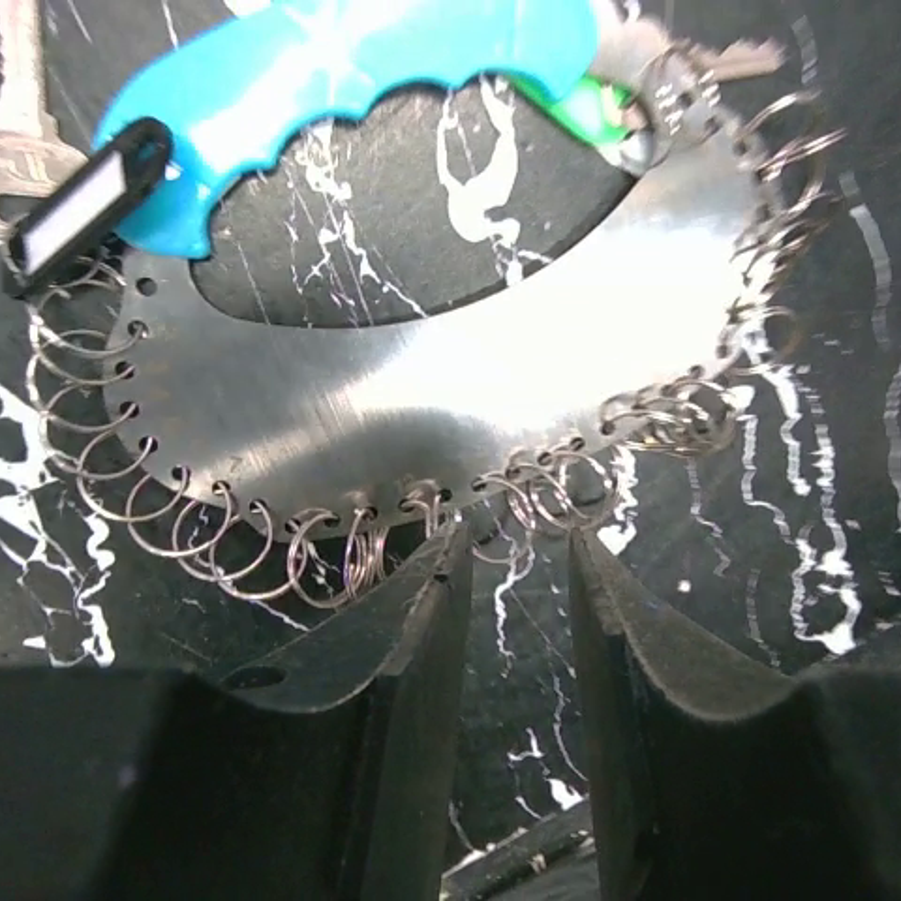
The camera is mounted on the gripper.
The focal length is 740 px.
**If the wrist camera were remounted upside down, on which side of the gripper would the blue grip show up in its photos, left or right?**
Right

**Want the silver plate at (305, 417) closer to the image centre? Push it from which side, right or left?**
Left

